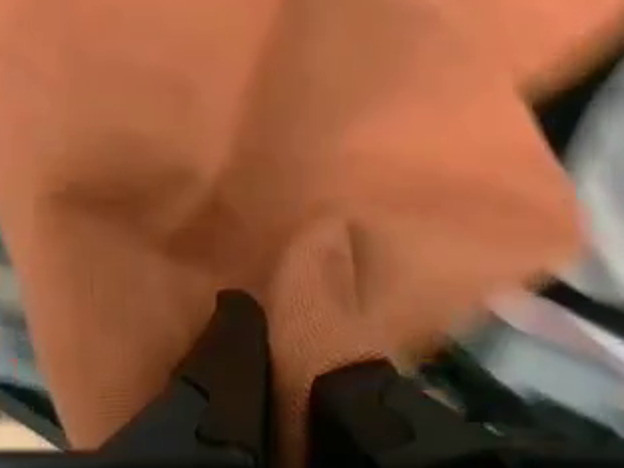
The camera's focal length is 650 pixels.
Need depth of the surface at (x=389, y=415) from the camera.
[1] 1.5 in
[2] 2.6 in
[2] 2.6 in
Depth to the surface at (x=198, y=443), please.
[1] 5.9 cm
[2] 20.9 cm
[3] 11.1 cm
[1] 5.9 cm
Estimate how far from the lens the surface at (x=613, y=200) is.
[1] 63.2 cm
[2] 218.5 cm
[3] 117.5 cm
[1] 63.2 cm
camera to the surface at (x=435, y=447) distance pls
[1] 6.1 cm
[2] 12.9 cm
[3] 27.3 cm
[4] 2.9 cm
[1] 6.1 cm
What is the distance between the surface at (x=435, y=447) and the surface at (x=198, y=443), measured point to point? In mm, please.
21 mm
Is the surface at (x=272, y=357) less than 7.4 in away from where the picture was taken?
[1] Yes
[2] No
[1] Yes
